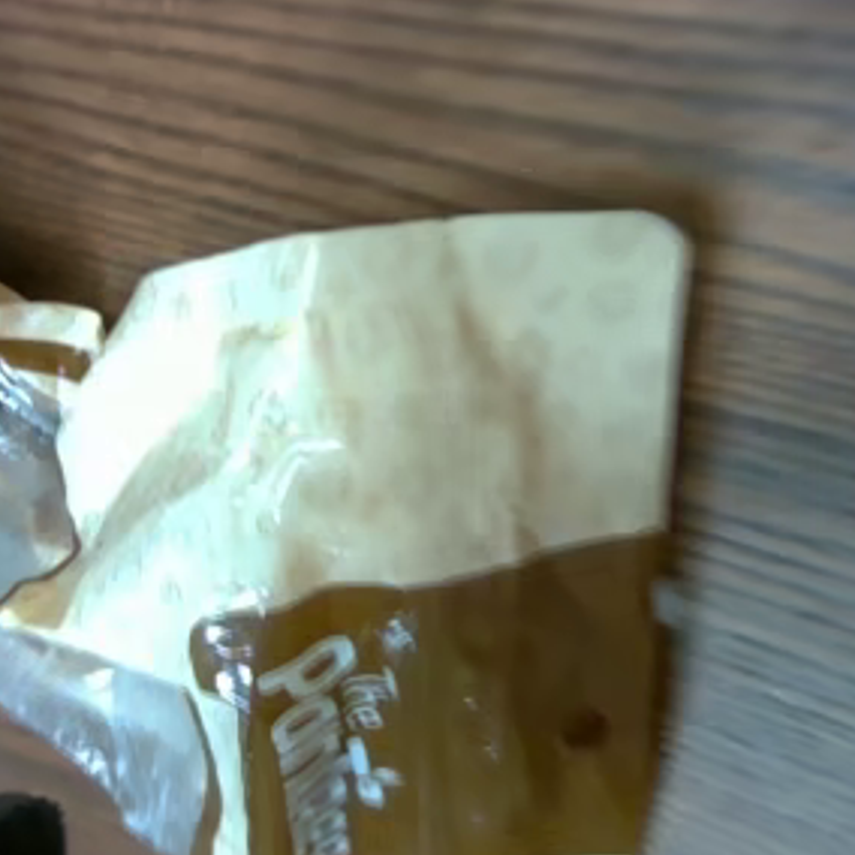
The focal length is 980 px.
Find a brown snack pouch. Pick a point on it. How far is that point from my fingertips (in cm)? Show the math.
Where the fingertips would meet: pixel (479, 851), depth ≈ 9.5 cm
Brown snack pouch: pixel (365, 438), depth ≈ 13.1 cm
Forward = object depth - fingertip depth = 13.1 - 9.5 = 3.6 cm
Right of the fingertips ≈ -1.5 cm
Down from the fingertips ≈ -4.2 cm
Total distance = √(forward² + right² + down²) = √(3.6² + (-1.5)² + (-4.2)²) = 5.7 cm
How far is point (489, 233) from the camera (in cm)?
13.8
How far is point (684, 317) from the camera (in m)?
0.137
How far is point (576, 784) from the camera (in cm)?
15.5
